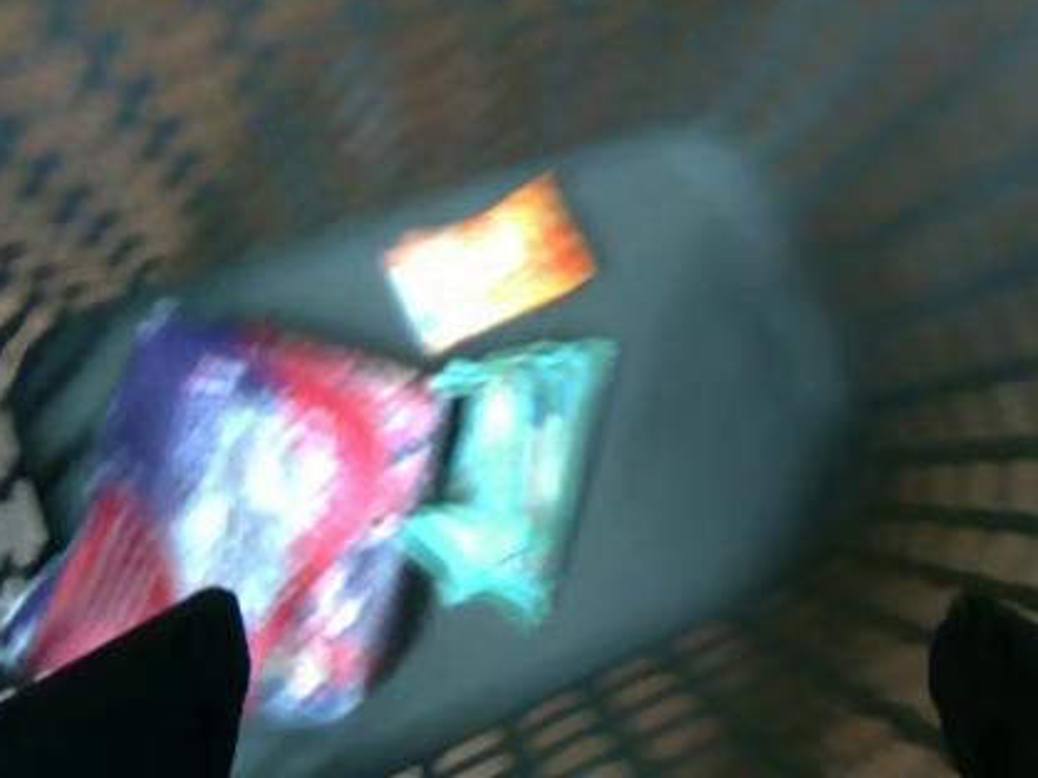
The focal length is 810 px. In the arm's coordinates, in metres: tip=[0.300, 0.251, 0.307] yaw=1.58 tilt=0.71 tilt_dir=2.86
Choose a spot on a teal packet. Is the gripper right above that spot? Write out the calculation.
Teal packet: pixel (486, 536)
Going straight down, the gripper lands at: (438, 557)
Offset right in the image ~ 0.021 m
Offset up in the image ~ 0.009 m
Image right, in the arm's axes = (cos(yaw), sin(yaw)) = (cos(1.58), sin(1.58)) = (-0.009, 1.000)
Image up, in the arm's axes = (-sin(yaw), cos(yaw)) = (-1.000, -0.009)
Move = offset right * image right + offset up * image up = 0.021 * (-0.009, 1.000) + 0.009 * (-1.000, -0.009) = (-0.009, 0.021) m
Goal = tip + move = (0.300, 0.251) + (-0.009, 0.021) = (0.291, 0.272) m
Length of the move = sqrt((-0.009)**2 + 0.021**2) = 0.023 m
Lined up (within 0.02 m)? 0.023 >= 0.02, so no
